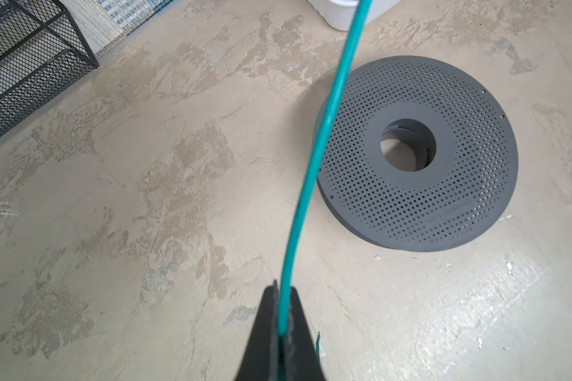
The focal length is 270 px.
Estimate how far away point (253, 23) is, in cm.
43.7
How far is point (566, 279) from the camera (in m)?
0.279
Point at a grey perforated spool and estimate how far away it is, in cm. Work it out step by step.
Position in the image: (452, 168)
Edge pixels: (396, 249), (451, 65)
Size in pixels = sqrt((451 - 396)^2 + (249 - 65)^2) = 192 px
Actual size: about 19.6 cm
Depth = focal length * actual size / size in pixels = 270 * 19.6 / 192 = 27.6 cm
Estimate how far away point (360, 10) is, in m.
0.072
